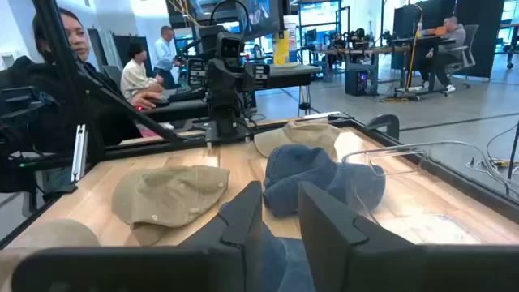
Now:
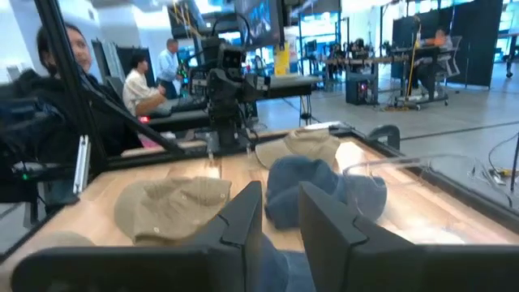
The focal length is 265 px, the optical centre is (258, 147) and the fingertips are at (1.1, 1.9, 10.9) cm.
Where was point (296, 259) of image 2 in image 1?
[294, 246]
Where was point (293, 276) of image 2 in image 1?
[291, 262]
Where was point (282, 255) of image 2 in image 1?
[280, 242]
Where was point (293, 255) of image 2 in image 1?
[291, 242]
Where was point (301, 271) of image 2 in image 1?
[299, 257]
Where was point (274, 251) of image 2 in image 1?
[273, 239]
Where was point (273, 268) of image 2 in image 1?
[272, 254]
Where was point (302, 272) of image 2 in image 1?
[300, 259]
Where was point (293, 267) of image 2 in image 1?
[291, 253]
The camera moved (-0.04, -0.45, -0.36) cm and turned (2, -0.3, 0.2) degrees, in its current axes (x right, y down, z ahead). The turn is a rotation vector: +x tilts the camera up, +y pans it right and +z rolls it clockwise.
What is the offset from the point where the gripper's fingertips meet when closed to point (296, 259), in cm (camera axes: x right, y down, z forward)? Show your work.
In image 1: (294, 246)
Lens distortion: small
Corrected for the turn = (294, 246) rotated by (-2, 0.3, -0.2) degrees = (296, 257)
Disparity in y = 257 - 259 = -2 px, too small to triangulate
Estimated depth ≈ 31.8 cm
Right of the camera = (x - centre x) · depth / focal length = (296 - 258) · 31.8 / 265 = 4.6 cm
Down from the camera = (y - centre y) · depth / focal length = (259 - 147) · 31.8 / 265 = 13.4 cm
From the fingertips = (right, down, depth) - fingertips = (4.6, 13.4, 31.8) - (1.1, 1.9, 10.9) = (3.5, 11.5, 20.9) cm
Between the fingers? no
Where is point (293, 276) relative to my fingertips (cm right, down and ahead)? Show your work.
In image 1: (291, 262)
Lens distortion: small
Corrected for the turn = (291, 262) rotated by (-2, 0.3, -0.2) degrees = (293, 273)
Disparity in y = 273 - 276 = -3 px, too small to triangulate
Estimated depth ≈ 28.6 cm
Right of the camera = (x - centre x) · depth / focal length = (293 - 258) · 28.6 / 265 = 3.8 cm
Down from the camera = (y - centre y) · depth / focal length = (276 - 147) · 28.6 / 265 = 13.9 cm
From the fingertips = (right, down, depth) - fingertips = (3.8, 13.9, 28.6) - (1.1, 1.9, 10.9) = (2.7, 12.0, 17.7) cm
Between the fingers? no
